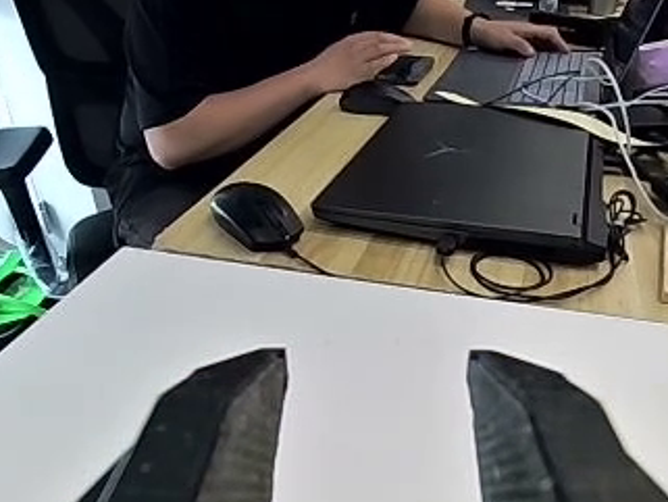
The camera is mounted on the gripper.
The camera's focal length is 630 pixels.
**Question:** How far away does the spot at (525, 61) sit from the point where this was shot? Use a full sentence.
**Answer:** The spot at (525, 61) has a depth from the camera of 1103mm.

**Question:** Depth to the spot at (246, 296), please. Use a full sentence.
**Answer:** Along the camera's viewing axis, the spot at (246, 296) is 487mm out.

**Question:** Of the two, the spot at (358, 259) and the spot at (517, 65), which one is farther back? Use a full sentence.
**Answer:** Of the two, the spot at (358, 259) and the spot at (517, 65), the farther is the spot at (517, 65).

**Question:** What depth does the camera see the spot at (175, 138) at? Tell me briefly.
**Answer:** The camera is separated from the spot at (175, 138) by 950mm.

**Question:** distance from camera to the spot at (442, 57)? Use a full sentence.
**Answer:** The picture puts the spot at (442, 57) at a depth of 1164mm.

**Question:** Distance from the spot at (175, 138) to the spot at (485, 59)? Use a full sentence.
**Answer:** A straight line from the spot at (485, 59) to the spot at (175, 138) would be 541mm long.

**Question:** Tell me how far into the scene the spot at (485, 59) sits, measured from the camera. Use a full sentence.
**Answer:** From the look of it, the spot at (485, 59) is 1128mm from the camera.

